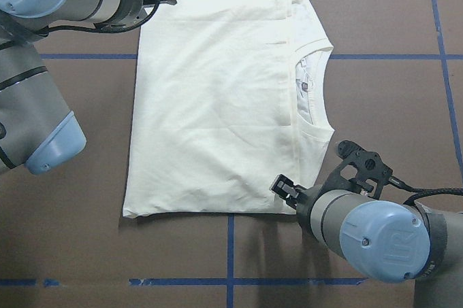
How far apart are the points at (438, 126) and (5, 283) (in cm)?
77.4
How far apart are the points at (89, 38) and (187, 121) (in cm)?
25.9
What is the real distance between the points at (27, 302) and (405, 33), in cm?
81.4
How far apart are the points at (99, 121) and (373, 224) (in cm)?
56.0
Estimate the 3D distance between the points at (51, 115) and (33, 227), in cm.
32.9
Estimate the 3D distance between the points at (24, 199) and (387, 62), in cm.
69.0
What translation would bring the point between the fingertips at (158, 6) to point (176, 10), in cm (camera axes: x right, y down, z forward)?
1.0, -2.5, 14.4
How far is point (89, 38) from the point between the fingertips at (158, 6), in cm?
19.8
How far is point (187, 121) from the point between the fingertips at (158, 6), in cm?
20.3
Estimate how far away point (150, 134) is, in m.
0.817
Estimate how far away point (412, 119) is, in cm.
85.9
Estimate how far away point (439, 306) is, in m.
0.493
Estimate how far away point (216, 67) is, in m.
0.887
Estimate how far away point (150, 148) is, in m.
0.811
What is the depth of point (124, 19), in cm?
63.5
